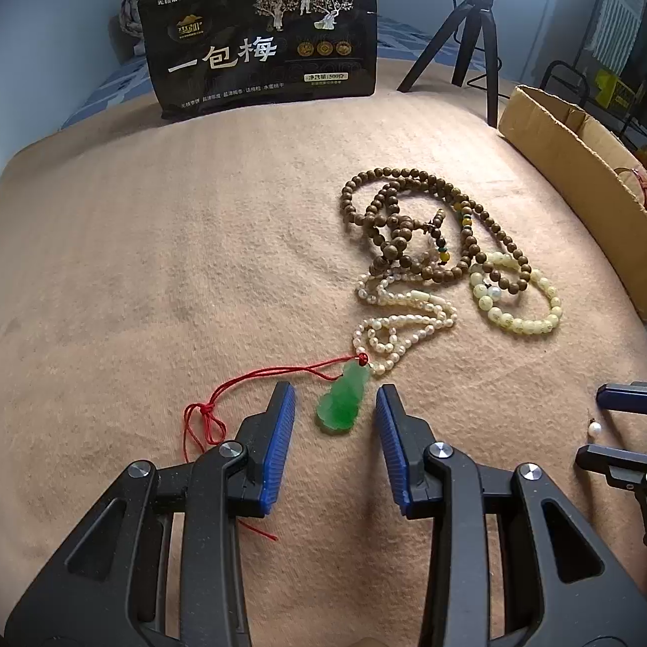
In the image, the cardboard box at (568, 147) is, relative to the black bag at (282, 54), on the right.
Seen from the camera, the offset of the green pendant at (338, 407) from the black bag at (282, 54) is 52 millimeters to the right, 298 millimeters down and 99 millimeters back.
In image terms, the vertical direction the cardboard box at (568, 147) must move to reach the green pendant is down.
